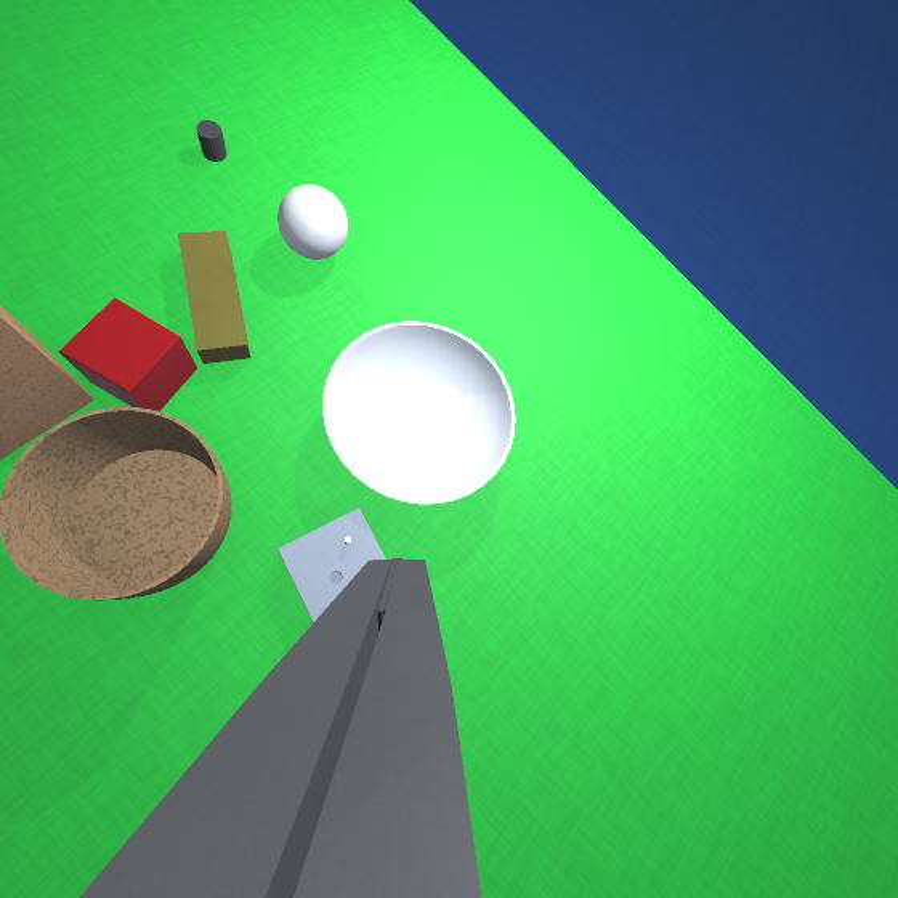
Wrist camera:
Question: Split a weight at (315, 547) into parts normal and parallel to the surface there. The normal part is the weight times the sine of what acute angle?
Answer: 90°

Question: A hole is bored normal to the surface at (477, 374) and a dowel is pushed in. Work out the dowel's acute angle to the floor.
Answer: 36°

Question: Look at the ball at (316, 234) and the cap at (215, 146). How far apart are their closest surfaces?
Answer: 8.6 centimetres

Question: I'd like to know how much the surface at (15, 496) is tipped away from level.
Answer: 89°

